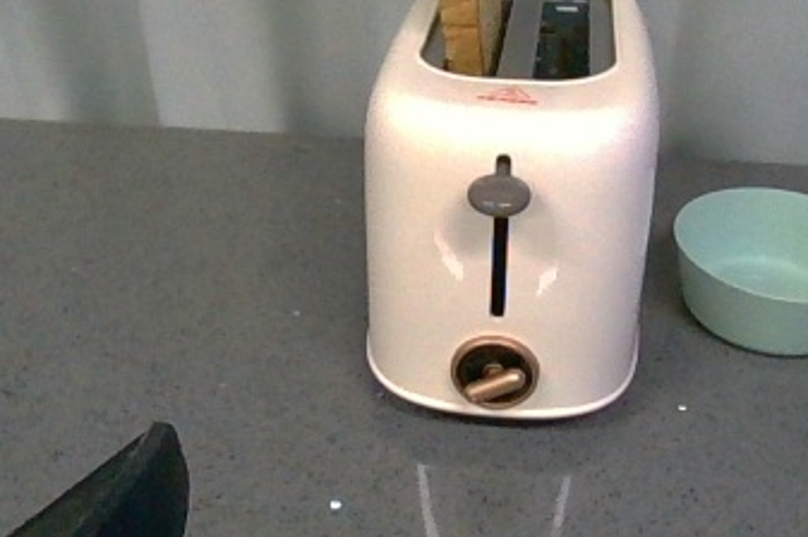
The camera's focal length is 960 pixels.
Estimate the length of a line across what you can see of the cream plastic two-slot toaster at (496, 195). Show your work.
Physical size ≈ 11.9 cm
Edges: (368, 195), (650, 195)
Apparent size = 650 − 368 = 282 px
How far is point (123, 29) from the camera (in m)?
0.72
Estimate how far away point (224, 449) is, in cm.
44.2
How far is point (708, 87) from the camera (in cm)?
70.5
